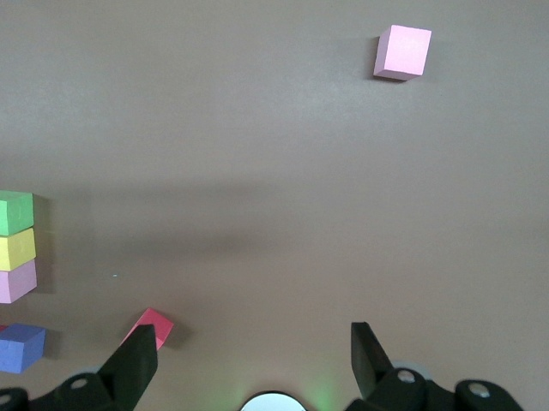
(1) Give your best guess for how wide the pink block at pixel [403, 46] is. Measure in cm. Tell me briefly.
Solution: The pink block at pixel [403, 46] measures 7.1 centimetres across.
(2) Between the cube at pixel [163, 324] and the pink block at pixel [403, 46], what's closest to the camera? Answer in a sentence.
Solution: Of the cube at pixel [163, 324] and the pink block at pixel [403, 46], the one in front from the camera's view is the pink block.
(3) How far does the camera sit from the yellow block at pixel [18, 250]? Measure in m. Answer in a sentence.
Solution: In this image, the depth of the yellow block at pixel [18, 250] is roughly 0.575 metres.
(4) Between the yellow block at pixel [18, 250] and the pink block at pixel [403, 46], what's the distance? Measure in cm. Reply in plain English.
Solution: Straight-line distance, the yellow block at pixel [18, 250] to the pink block at pixel [403, 46]: 71.5 centimetres.
